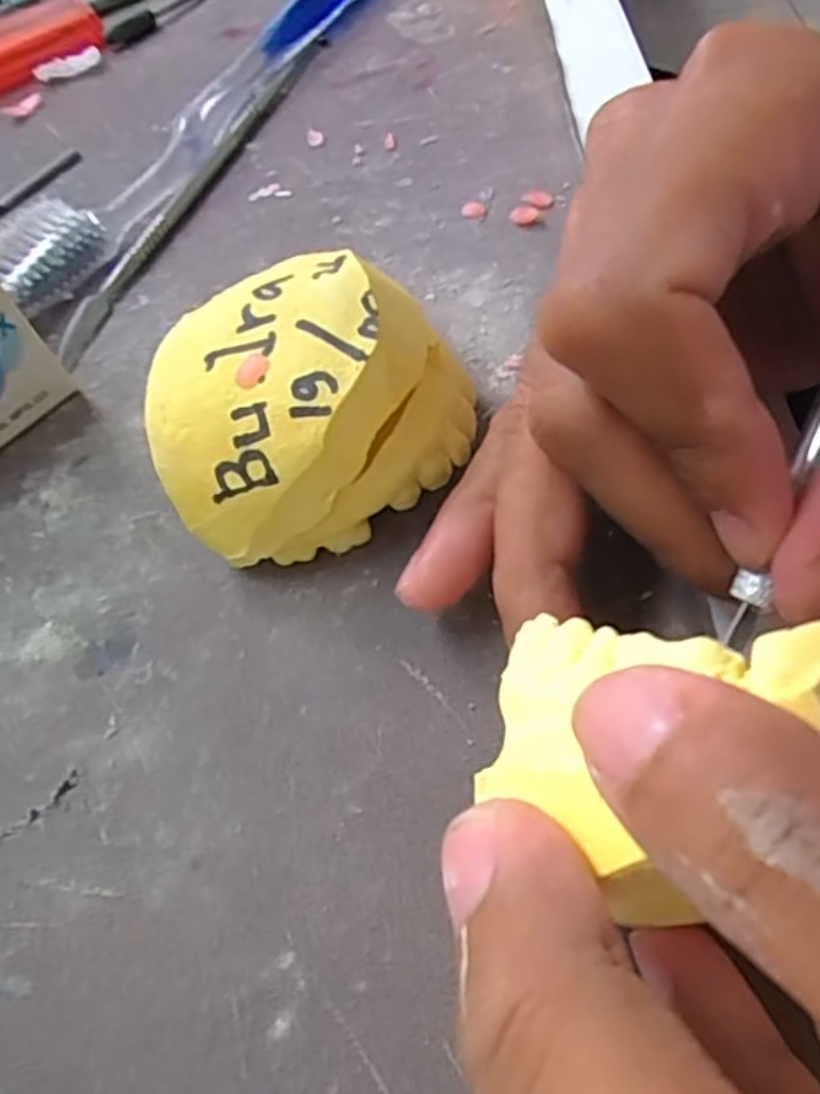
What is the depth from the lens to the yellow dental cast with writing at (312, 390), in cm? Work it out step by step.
Edge pixels: (173, 508), (432, 322)
Real span across the line of sight ≈ 6.2 cm
Span in pixels = √((432 − 173)² + (508 − 322)²) = 319 px
Focal length ≈ 810 px
Depth = focal length × real span / span in pixels = 810 × 6.2 / 319 = 15.7 cm
